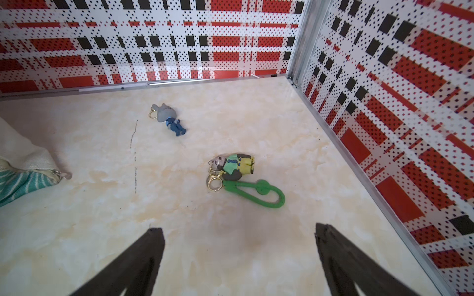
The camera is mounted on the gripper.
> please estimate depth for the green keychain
roughly 25.5 cm
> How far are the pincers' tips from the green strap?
roughly 16.4 cm
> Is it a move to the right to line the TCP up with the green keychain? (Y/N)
N
